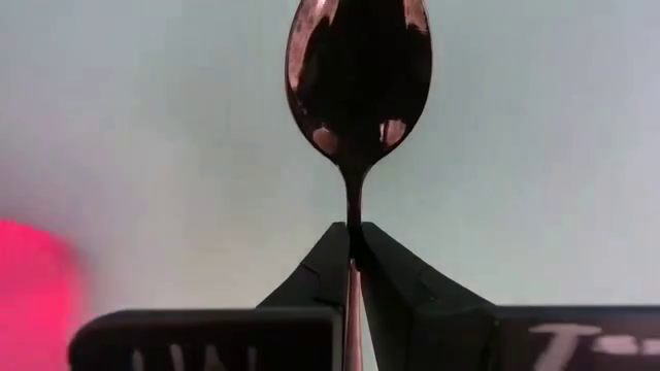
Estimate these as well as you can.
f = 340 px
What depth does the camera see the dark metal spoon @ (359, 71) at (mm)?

Approximately 86mm

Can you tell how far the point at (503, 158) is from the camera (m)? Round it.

Approximately 0.12m

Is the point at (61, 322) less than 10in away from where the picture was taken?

Yep

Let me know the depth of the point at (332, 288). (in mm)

Approximately 65mm

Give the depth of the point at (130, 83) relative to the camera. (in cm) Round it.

Approximately 13cm

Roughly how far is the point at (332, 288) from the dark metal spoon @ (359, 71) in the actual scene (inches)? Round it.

Approximately 2in

